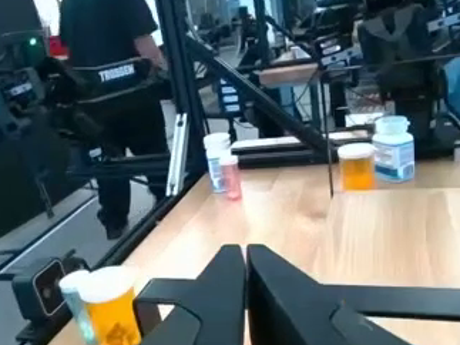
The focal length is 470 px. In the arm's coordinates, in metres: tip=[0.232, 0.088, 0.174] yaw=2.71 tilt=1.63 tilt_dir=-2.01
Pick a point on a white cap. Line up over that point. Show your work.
White cap: pixel (110, 282)
Spot straight below the gripper: below the image
Error right in the image ~ -0.117 m
Error up in the image ~ 0.241 m
Image right, in the arm's axes = (cos(yaw), sin(yaw)) = (cos(2.71), sin(2.71)) = (-0.908, 0.418)
Image up, in the arm's axes = (-sin(yaw), cos(yaw)) = (-0.418, -0.908)
Move = error right * image right + error up * image up = -0.117 * (-0.908, 0.418) + 0.241 * (-0.418, -0.908) = (0.005, -0.268) m
Goal = tip + move = (0.232, 0.088) + (0.005, -0.268) = (0.237, -0.180) m
Length of the move = sqrt(0.005**2 + (-0.268)**2) = 0.268 m
Already lined up (within 0.02 m)? 0.268 >= 0.02, so no
